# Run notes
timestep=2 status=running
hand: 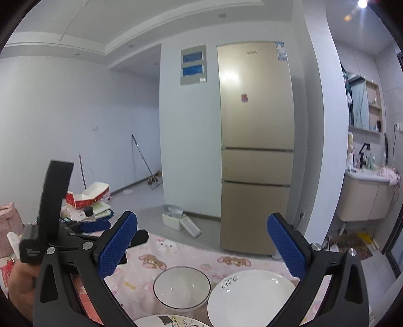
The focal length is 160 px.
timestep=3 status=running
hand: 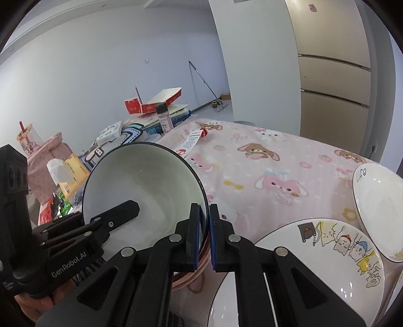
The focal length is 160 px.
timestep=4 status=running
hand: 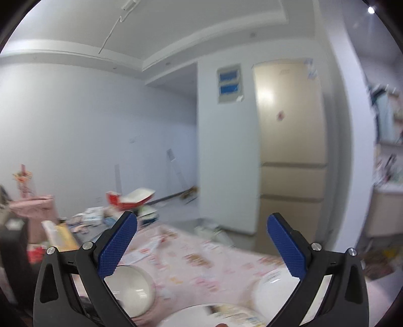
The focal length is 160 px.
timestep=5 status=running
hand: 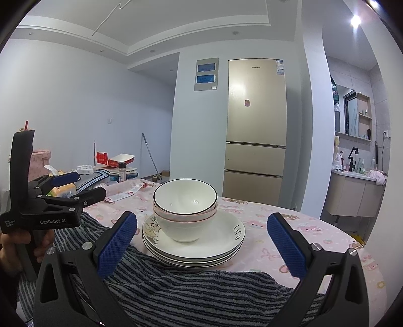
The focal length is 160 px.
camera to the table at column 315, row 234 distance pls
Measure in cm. Around 31.8 cm.
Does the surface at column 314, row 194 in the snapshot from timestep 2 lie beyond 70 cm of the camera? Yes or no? Yes.
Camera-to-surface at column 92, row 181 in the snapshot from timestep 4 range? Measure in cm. Around 194.4 cm.
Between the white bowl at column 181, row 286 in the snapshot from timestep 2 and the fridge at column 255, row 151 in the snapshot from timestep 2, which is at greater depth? The fridge.
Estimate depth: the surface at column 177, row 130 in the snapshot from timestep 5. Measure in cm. Around 211.7 cm.
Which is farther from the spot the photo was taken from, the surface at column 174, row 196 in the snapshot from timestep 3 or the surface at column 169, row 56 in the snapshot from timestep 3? The surface at column 169, row 56 in the snapshot from timestep 3.
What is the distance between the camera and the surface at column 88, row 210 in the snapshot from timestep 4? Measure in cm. Around 53.0 cm.
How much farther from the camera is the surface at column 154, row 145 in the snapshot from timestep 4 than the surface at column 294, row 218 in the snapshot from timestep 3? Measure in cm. 275.3 cm.
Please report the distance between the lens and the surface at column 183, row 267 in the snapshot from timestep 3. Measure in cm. Around 6.3 cm.
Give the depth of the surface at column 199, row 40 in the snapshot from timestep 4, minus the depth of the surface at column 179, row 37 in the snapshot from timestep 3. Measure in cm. -60.4 cm.
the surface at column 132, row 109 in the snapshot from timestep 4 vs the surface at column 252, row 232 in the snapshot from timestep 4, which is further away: The surface at column 132, row 109 in the snapshot from timestep 4.
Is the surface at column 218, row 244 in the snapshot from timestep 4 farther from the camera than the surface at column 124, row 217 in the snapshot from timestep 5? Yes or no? Yes.
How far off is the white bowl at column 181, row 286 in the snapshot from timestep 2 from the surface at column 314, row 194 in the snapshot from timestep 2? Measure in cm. Around 118.6 cm.
